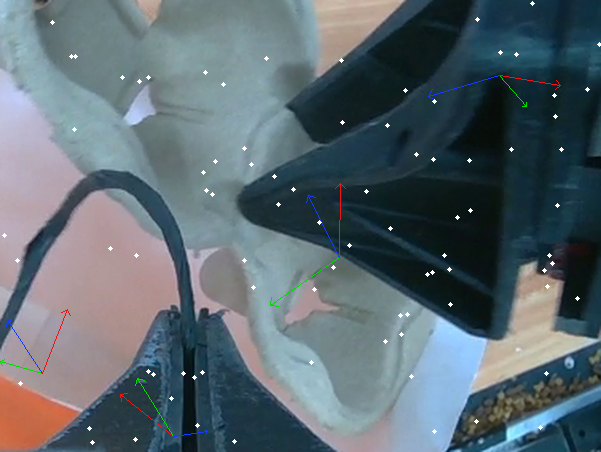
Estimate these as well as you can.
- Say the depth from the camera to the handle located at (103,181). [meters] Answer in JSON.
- {"estimate_m": 0.157}
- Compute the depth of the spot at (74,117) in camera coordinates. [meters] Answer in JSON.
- {"estimate_m": 0.149}
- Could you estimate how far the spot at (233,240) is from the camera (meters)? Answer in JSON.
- {"estimate_m": 0.203}
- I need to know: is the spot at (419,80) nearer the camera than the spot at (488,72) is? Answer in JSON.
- {"estimate": false}
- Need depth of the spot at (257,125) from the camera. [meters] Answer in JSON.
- {"estimate_m": 0.206}
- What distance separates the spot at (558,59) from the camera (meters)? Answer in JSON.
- {"estimate_m": 0.098}
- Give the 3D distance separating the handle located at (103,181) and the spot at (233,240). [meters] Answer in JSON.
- {"estimate_m": 0.055}
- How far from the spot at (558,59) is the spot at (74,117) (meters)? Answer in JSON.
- {"estimate_m": 0.098}
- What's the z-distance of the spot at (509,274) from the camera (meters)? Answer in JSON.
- {"estimate_m": 0.149}
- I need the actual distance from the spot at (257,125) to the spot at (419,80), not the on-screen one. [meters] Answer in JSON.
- {"estimate_m": 0.048}
